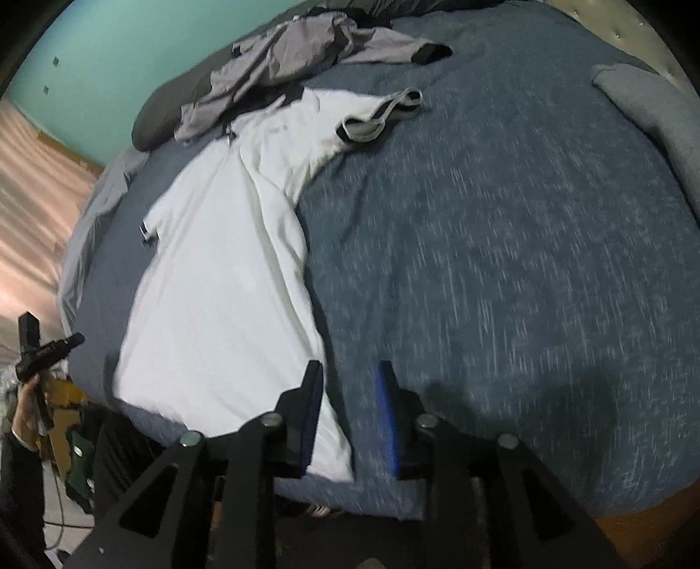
far object pixel x=236, y=454 vs pixel x=553, y=279 - Pixel x=553, y=279.
camera-to-pixel x=395, y=255 distance - 0.220 m.
pixel x=432, y=314 camera depth - 0.186 m.
camera range to pixel x=525, y=312 - 0.156 m.
closer to viewer pixel x=406, y=85 vs pixel x=302, y=104 - Pixel x=406, y=85.
pixel x=553, y=279 to pixel x=525, y=312 straight line - 0.036 m.
measured distance pixel x=302, y=104 to pixel x=406, y=85 - 0.202 m.
